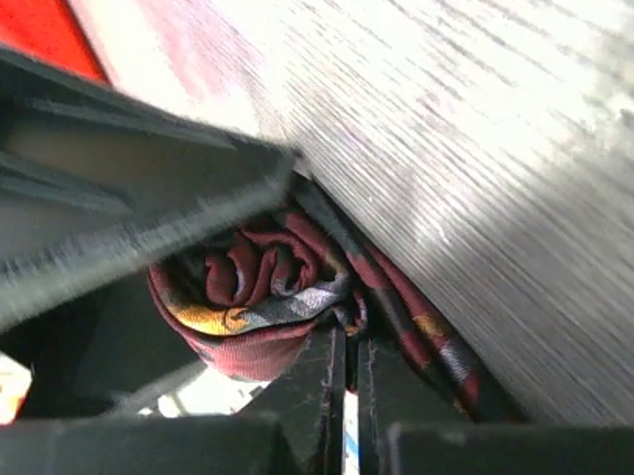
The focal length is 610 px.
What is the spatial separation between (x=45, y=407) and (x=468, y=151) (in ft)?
0.519

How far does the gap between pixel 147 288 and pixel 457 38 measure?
6.09 inches

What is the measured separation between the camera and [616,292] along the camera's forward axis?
0.217ft

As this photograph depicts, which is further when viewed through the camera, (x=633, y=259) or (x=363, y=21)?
(x=363, y=21)

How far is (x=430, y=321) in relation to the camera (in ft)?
0.387

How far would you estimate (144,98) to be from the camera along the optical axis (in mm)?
301

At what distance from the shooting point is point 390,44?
0.080 metres

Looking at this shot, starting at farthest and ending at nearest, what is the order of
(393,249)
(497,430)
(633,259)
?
1. (393,249)
2. (633,259)
3. (497,430)

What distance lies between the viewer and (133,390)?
184 millimetres

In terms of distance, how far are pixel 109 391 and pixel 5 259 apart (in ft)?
0.232

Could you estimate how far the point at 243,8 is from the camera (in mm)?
120

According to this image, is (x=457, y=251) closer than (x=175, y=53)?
Yes

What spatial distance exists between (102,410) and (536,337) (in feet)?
0.455

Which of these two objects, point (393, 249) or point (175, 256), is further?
point (175, 256)

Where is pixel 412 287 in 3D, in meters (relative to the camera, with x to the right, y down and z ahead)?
(0.019, 0.010, 0.122)

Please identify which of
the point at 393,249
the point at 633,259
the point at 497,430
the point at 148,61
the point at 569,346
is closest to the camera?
the point at 497,430

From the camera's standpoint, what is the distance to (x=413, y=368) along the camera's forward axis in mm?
117

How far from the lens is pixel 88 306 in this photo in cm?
20.0

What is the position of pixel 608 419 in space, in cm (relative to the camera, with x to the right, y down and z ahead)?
(4.2, 2.6, 8.3)

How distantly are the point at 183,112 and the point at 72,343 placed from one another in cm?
9.3

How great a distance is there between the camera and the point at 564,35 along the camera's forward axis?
53mm

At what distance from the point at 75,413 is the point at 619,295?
16.3 cm

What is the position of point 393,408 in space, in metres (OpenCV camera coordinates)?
(0.011, 0.024, 0.085)
